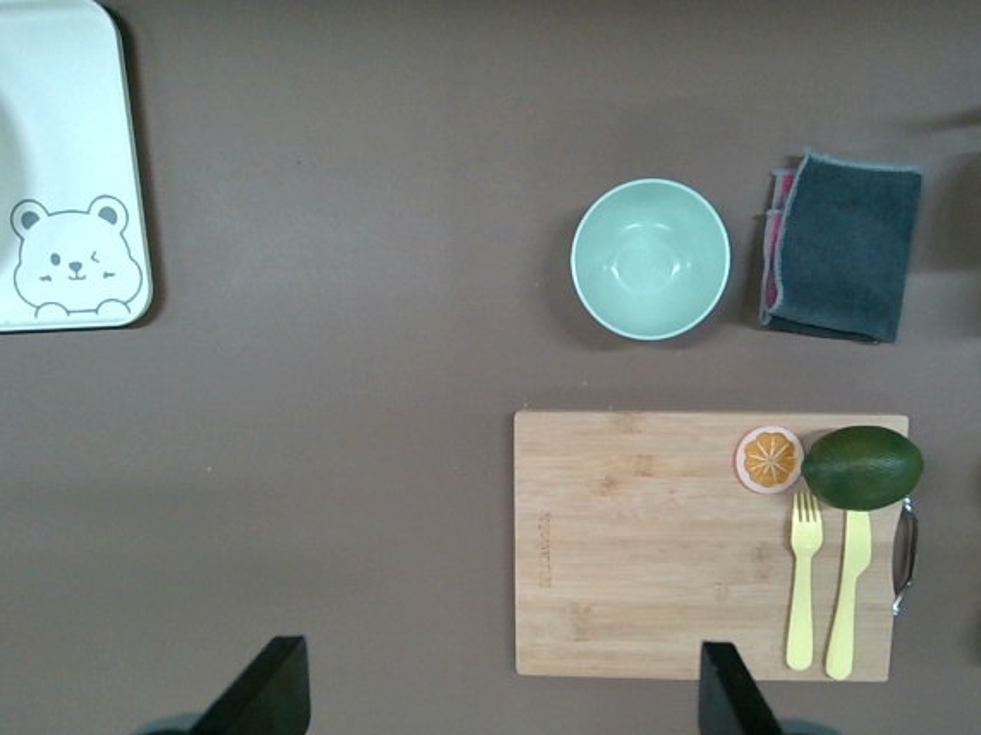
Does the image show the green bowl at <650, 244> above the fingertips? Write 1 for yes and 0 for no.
1
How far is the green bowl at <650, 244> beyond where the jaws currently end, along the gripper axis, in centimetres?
39.3 cm
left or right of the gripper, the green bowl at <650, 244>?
Right
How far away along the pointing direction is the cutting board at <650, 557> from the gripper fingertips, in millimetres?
399 mm
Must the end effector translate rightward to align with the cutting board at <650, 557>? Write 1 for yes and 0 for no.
1
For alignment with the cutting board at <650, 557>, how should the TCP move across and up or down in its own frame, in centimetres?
Right by 9.7 cm, down by 11.0 cm
